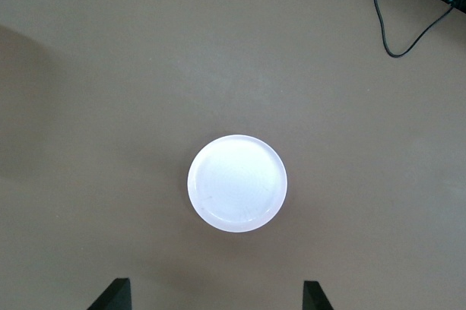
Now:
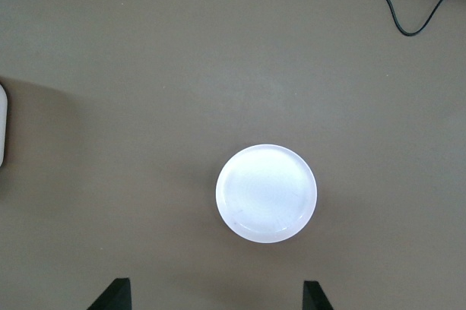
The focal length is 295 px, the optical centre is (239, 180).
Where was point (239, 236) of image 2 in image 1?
[205, 222]
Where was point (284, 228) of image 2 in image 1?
[250, 219]
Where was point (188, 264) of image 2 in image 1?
[149, 243]
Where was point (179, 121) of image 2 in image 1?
[161, 98]
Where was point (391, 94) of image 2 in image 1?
[369, 108]
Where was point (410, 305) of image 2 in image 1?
[353, 304]
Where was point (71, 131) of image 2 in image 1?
[40, 86]
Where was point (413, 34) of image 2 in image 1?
[398, 56]
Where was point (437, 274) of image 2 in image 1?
[380, 279]
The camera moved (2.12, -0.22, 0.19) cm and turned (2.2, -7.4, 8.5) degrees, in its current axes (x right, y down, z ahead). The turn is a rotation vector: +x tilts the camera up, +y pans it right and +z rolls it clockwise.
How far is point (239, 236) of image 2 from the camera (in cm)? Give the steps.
Same point in image 1: (205, 222)
Lens distortion: small
With the camera's turn undone = (205, 222) rotated by (-2.2, 7.4, -8.5) degrees = (250, 235)
Parallax in x = 250 - 239 = 11 px
Pixels from centre = 250 - 239 = 11 px
Depth = (focal length * move right - pixels from centre * move ahead) / parallax = (295 * 2.12 - 11 * 0.19) / 11 = (625.4 - 2.09) / 11 = 623.31 / 11 = 56.7 cm
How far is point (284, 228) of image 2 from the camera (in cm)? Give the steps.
Same point in image 1: (250, 219)
Lens distortion: small
With the camera's turn undone = (250, 219) rotated by (-2.2, 7.4, -8.5) degrees = (295, 226)
Parallax in x = 295 - 284 = 11 px
Pixels from centre = 295 - 239 = 56 px
Depth = (focal length * move right - pixels from centre * move ahead) / parallax = (295 * 2.12 - 56 * 0.19) / 11 = (625.4 - 10.64) / 11 = 614.76 / 11 = 55.9 cm
